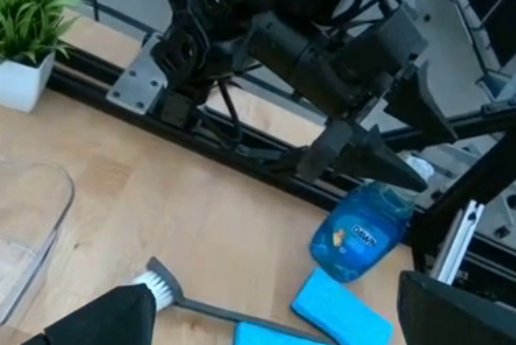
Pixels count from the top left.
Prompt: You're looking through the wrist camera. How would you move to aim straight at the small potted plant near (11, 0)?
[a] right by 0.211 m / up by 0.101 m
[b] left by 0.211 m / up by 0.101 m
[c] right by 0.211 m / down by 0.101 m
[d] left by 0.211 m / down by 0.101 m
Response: [b] left by 0.211 m / up by 0.101 m

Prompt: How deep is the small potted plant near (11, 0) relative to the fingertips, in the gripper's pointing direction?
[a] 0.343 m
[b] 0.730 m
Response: [a] 0.343 m

